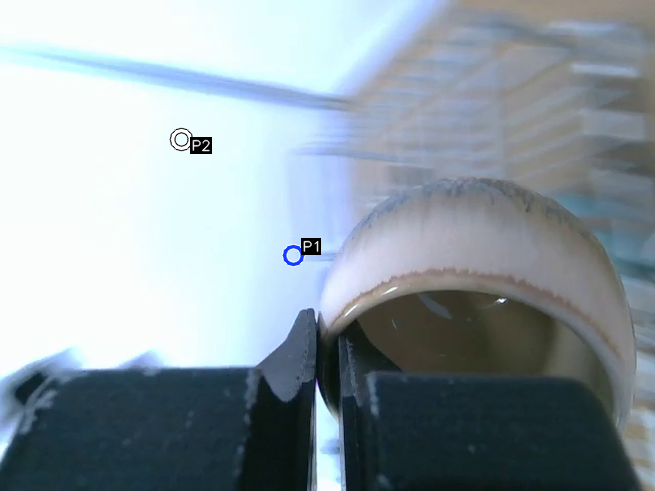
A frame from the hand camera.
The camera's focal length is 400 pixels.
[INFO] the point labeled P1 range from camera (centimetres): 97.6
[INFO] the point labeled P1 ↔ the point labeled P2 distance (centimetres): 36.6
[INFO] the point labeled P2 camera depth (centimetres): 88.2
